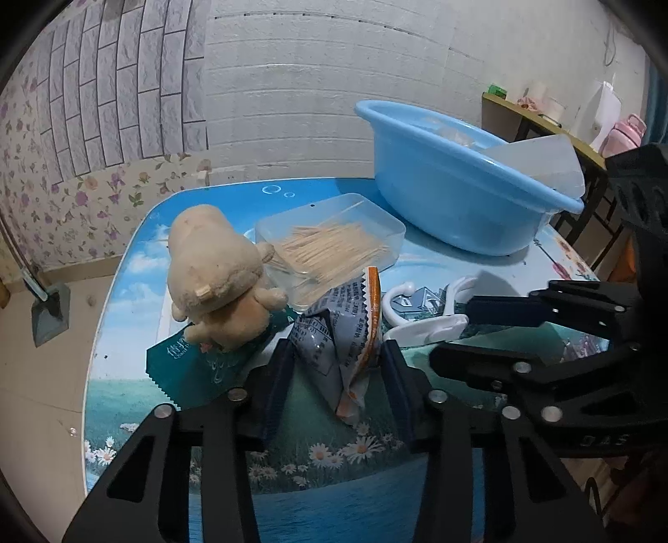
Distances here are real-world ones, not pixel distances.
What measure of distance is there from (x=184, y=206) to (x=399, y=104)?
28.2 centimetres

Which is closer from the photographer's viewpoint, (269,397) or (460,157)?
(269,397)

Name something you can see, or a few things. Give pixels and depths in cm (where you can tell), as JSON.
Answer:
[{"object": "hanger", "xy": [427, 331]}, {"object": "picture-printed table", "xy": [334, 493], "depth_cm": 8.2}, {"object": "tan plush toy", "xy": [213, 267], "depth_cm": 7.6}, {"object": "blue basin", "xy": [459, 201], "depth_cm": 16.5}, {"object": "green packet", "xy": [188, 359], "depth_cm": 10.6}]

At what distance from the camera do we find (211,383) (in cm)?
9.8

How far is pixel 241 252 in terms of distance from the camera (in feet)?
0.307

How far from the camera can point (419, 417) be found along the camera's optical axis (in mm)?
69

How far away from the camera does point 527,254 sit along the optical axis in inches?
9.30

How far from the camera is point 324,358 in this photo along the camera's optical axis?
0.338 feet

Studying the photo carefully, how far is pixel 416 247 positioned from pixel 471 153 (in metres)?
0.098

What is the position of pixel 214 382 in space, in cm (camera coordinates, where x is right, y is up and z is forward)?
(-5.4, -4.5, 9.8)

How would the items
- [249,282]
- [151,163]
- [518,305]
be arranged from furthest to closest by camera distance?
[151,163]
[518,305]
[249,282]

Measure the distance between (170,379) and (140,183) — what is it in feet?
2.652

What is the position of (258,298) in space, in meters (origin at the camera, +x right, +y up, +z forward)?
(-0.031, -0.008, 0.100)

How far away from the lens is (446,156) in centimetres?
13.8

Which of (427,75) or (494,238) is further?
(427,75)

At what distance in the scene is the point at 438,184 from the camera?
6.52 inches

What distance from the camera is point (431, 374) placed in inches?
5.02

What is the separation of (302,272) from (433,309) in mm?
89
